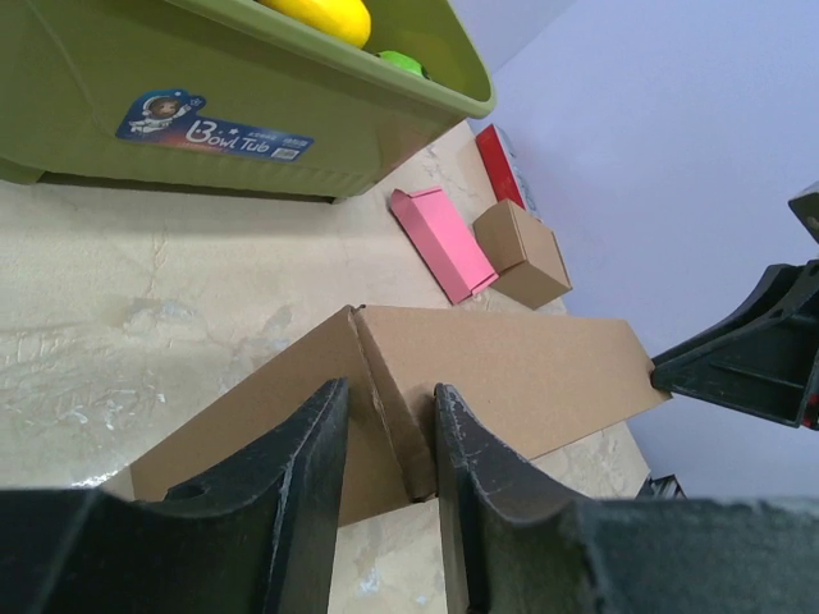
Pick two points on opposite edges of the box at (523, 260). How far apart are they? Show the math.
True size ≈ 15.0 cm
Edges: (504, 200), (539, 306)
Size in the image = √((539 − 504)² + (306 − 200)²) = 112 px
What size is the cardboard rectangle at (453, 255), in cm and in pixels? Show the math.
True size ≈ 12.7 cm
Edges: (413, 194), (477, 292)
Size in the image = √((477 − 413)² + (292 − 194)²) = 117 px
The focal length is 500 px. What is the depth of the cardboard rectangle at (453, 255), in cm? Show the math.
Distance = focal length × true size ÷ size in the image = 500 × 12.7 ÷ 117 = 54.3 cm
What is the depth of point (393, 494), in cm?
13.3
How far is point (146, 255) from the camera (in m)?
0.308
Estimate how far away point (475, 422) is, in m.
0.109
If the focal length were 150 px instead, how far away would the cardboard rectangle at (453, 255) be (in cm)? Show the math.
Distance = focal length × true size ÷ size in the image = 150 × 12.7 ÷ 117 = 16.3 cm
